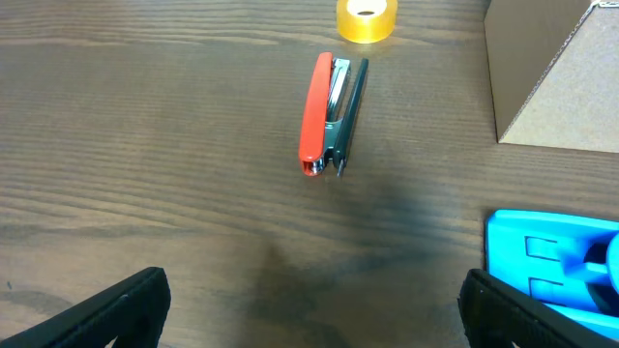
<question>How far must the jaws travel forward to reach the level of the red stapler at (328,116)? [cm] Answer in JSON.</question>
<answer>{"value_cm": 13.8}</answer>
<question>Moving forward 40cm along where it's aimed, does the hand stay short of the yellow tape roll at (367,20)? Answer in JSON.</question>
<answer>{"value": false}</answer>
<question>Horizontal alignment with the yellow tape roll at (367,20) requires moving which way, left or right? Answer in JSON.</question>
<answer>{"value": "right"}</answer>
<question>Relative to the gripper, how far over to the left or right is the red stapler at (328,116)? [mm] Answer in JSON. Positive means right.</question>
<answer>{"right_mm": 12}</answer>
